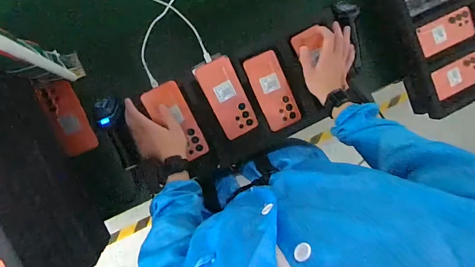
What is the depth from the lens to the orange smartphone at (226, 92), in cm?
68.6
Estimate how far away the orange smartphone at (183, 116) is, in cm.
66.9
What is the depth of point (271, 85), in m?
0.696
